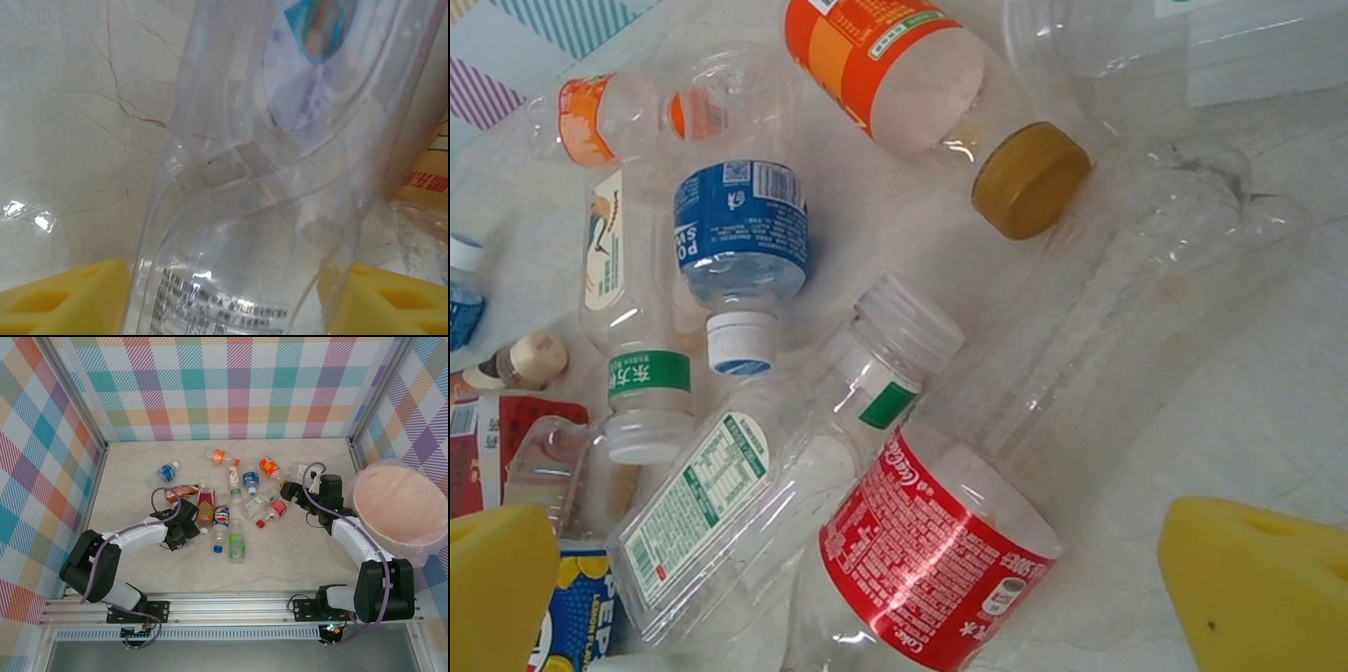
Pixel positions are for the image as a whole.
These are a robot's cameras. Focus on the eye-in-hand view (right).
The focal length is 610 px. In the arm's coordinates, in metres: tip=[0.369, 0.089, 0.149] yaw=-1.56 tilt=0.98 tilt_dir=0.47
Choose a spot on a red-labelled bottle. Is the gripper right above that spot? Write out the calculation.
Red-labelled bottle: pixel (938, 549)
Going straight down, the gripper lands at: (1086, 536)
Error right in the image ≈ -0.025 m
Error up in the image ≈ -0.004 m
Image right, in the arm's axes = (cos(yaw), sin(yaw)) = (cos(-1.56), sin(-1.56)) = (0.011, -1.000)
Image up, in the arm's axes = (-sin(yaw), cos(yaw)) = (1.000, 0.011)
Move = error right × image right + error up × image up = -0.025 × (0.011, -1.000) + (-0.004) × (1.000, 0.011) = (-0.004, 0.025) m
Target = tip + move = (0.369, 0.089) + (-0.004, 0.025) = (0.365, 0.114) m
Length of the move = √((-0.004)² + 0.025²) = 0.025 m
Lined up (within 0.02 m)? 0.025 ≥ 0.02, so no
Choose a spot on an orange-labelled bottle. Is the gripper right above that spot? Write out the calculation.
Orange-labelled bottle: pixel (899, 61)
Going straight down, the gripper lands at: (1086, 536)
Error right in the image ≈ -0.028 m
Error up in the image ≈ 0.167 m
Image right, in the arm's axes = (cos(yaw), sin(yaw)) = (cos(-1.56), sin(-1.56)) = (0.011, -1.000)
Image up, in the arm's axes = (-sin(yaw), cos(yaw)) = (1.000, 0.011)
Move = error right × image right + error up × image up = -0.028 × (0.011, -1.000) + 0.167 × (1.000, 0.011) = (0.167, 0.030) m
Target = tip + move = (0.369, 0.089) + (0.167, 0.030) = (0.536, 0.119) m
Length of the move = √(0.167² + 0.030²) = 0.170 m
Lined up (within 0.02 m)? 0.170 ≥ 0.02, so no
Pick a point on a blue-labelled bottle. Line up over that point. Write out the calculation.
Blue-labelled bottle: pixel (742, 240)
Going straight down, the gripper lands at: (1086, 536)
Error right in the image ≈ -0.111 m
Error up in the image ≈ 0.120 m
Image right, in the arm's axes = (cos(yaw), sin(yaw)) = (cos(-1.56), sin(-1.56)) = (0.011, -1.000)
Image up, in the arm's axes = (-sin(yaw), cos(yaw)) = (1.000, 0.011)
Move = error right × image right + error up × image up = -0.111 × (0.011, -1.000) + 0.120 × (1.000, 0.011) = (0.119, 0.112) m
Target = tip + move = (0.369, 0.089) + (0.119, 0.112) = (0.488, 0.201) m
Length of the move = √(0.119² + 0.112²) = 0.163 m
Lined up to begin with (within 0.02 m)? 0.163 ≥ 0.02, so no
